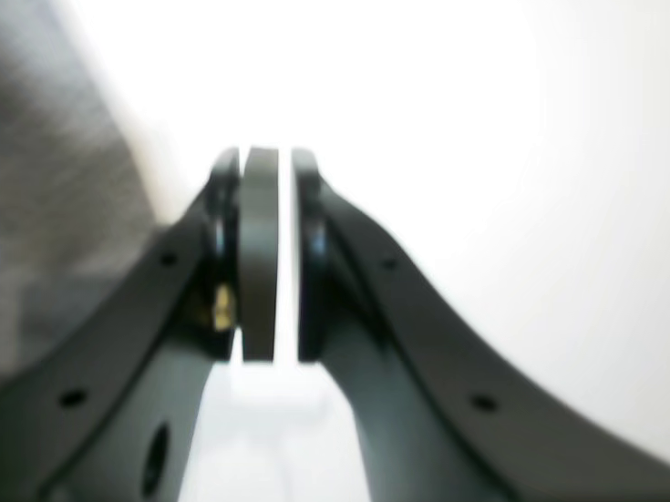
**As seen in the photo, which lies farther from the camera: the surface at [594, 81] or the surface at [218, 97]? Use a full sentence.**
Of the surface at [594, 81] and the surface at [218, 97], the more distant from the viewpoint is the surface at [594, 81].

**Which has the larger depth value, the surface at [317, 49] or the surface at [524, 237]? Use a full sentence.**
From the camera's viewpoint, the farther of the surface at [317, 49] and the surface at [524, 237] is the surface at [524, 237].

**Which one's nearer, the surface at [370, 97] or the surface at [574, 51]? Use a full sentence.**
Measured from the camera, the closer of the surface at [370, 97] and the surface at [574, 51] is the surface at [370, 97].

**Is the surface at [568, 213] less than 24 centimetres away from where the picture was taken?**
No

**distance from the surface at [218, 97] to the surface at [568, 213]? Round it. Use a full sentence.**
Measured in 3D, the distance from the surface at [218, 97] to the surface at [568, 213] is 21 centimetres.

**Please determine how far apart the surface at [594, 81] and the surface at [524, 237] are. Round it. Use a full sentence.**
The estimated distance from the surface at [524, 237] to the surface at [594, 81] is 10 centimetres.

